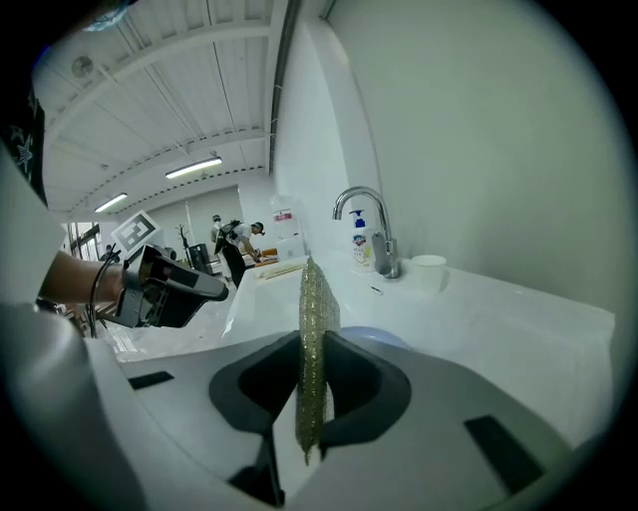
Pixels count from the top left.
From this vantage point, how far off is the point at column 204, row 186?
Approximately 333.2 centimetres.
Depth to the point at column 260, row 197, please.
375.8 centimetres, roughly.
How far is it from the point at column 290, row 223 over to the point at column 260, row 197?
Close to 280.4 centimetres.
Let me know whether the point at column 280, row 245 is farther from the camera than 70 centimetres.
yes
